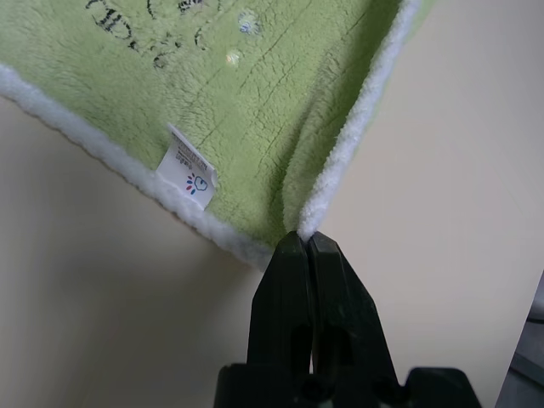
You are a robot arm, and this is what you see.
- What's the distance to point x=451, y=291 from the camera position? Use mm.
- 203 millimetres
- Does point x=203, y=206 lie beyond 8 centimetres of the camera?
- yes
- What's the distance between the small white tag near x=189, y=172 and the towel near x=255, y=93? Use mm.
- 44 millimetres
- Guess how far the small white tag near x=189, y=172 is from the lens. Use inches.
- 5.3 inches
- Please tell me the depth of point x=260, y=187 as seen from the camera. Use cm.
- 14.0 centimetres
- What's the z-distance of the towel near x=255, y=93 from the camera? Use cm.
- 14.2 centimetres
